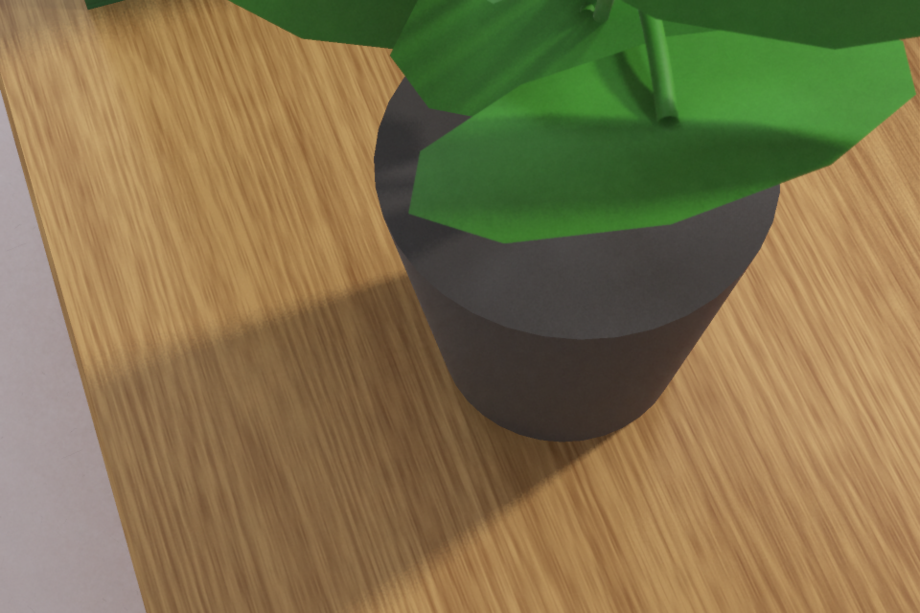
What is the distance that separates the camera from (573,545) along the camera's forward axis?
53.9 cm

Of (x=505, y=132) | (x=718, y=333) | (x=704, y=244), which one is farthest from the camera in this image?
(x=718, y=333)

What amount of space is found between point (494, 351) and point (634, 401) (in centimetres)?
6.8

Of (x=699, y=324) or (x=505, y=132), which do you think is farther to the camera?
(x=699, y=324)

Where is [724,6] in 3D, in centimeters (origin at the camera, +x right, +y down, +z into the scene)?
(4.6, -5.3, 29.0)

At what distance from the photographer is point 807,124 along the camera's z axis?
291 millimetres

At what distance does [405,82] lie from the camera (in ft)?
1.633

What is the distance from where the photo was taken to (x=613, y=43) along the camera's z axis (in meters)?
0.396

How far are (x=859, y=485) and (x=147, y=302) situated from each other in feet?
0.831

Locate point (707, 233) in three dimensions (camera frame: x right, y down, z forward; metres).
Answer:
(0.071, -0.021, 0.471)

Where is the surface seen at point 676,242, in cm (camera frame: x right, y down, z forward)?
(6.1, -1.8, 46.9)

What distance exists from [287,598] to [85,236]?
0.159 meters

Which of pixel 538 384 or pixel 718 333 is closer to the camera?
pixel 538 384

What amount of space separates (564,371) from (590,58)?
0.116m

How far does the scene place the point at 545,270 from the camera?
46.5cm

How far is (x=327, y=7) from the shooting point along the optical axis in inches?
16.91

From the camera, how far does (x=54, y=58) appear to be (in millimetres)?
637

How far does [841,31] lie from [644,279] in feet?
0.598

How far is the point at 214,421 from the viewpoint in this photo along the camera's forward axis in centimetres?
56.1

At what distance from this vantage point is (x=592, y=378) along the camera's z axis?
1.608ft

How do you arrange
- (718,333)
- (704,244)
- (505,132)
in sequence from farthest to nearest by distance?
(718,333) > (704,244) > (505,132)

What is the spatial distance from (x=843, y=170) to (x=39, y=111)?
302 mm
